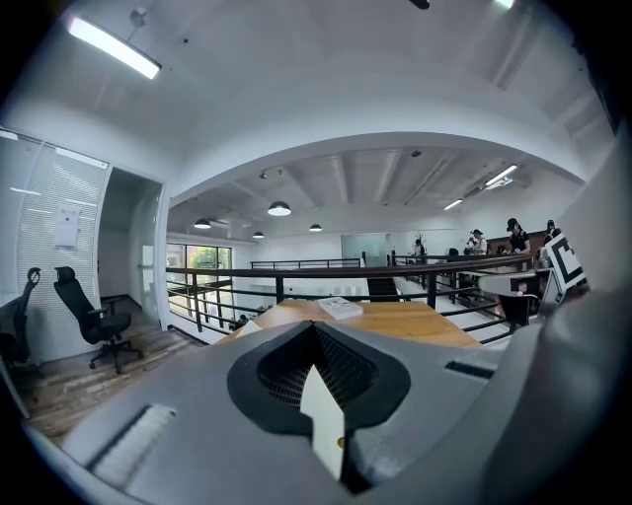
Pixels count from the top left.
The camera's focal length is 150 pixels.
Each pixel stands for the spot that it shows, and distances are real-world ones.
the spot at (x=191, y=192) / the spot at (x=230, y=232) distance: 11.4ft
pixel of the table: (x=416, y=321)
